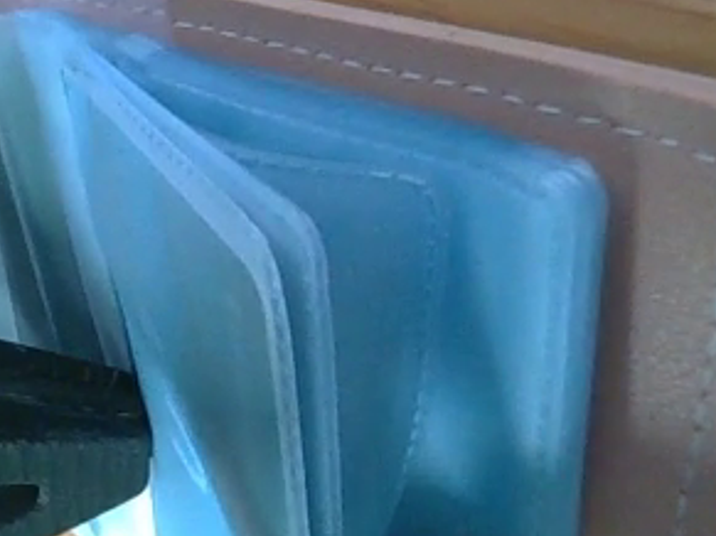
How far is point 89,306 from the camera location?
0.13 meters

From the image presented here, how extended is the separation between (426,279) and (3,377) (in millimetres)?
62

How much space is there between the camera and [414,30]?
0.08 meters

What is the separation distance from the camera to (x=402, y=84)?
0.08m

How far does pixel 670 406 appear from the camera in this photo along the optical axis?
0.255 feet

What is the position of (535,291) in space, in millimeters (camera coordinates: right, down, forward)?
(13, 2, 75)

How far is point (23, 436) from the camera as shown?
0.366ft

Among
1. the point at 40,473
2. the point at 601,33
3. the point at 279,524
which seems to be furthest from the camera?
the point at 40,473

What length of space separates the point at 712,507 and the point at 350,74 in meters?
0.04

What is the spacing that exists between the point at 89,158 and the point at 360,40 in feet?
0.13

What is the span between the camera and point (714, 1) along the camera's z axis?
63 mm

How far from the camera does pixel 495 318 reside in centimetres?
7.9

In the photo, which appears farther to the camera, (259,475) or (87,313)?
(87,313)

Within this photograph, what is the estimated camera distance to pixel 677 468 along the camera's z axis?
80 millimetres

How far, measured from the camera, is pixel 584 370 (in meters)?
0.08

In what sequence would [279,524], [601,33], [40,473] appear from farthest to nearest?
[40,473] > [279,524] > [601,33]

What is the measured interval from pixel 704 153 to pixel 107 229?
0.224 feet

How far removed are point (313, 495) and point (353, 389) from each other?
0.01m

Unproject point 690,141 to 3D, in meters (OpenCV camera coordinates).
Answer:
(0.021, -0.008, 0.067)

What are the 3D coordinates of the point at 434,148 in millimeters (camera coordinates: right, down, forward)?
(6, -9, 77)

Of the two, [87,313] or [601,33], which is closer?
[601,33]

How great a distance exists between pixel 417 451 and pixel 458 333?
0.01 meters

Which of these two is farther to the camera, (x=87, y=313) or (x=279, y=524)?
(x=87, y=313)
